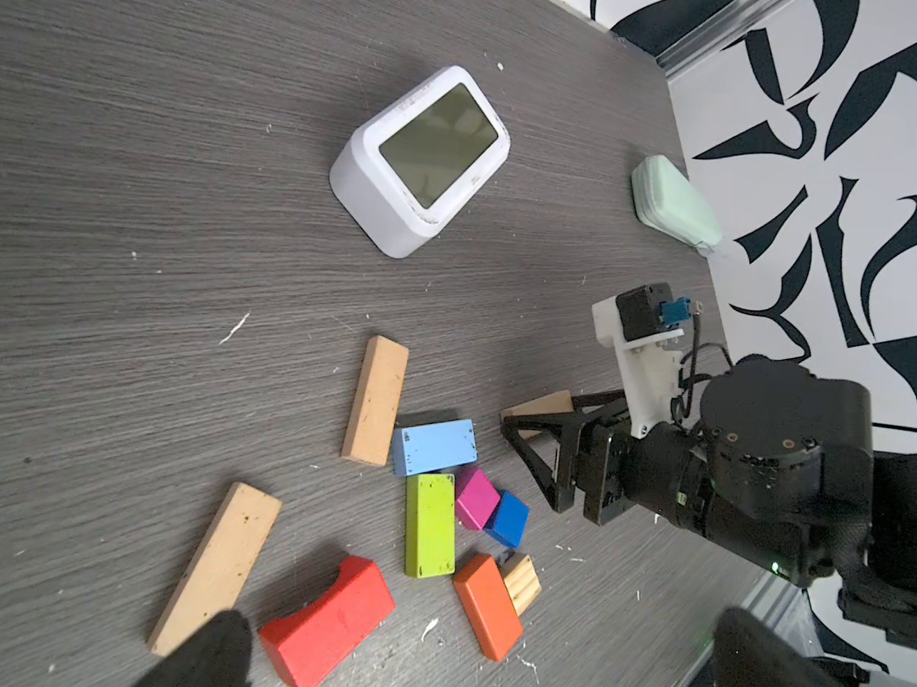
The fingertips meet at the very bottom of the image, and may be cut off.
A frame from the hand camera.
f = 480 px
### side-to-side offset of the red block near (309,639) from fingertips
(in centimeters)
Close to 8.0 centimeters left.

### Fingertips to the light blue block near (433,446), what's the distance, in centimeters?
Roughly 23.0 centimeters.

### How far would my fingertips travel in a straight line to get to the magenta block near (475,496), in centimeters?
24.6 centimeters in a straight line.

### The lime green block near (428,487) right of the gripper? True or false?
false

### How far is the lime green block near (428,487) beyond where the jaws currently end, along the gripper axis, in centimeters?
Around 18.7 centimeters to go.

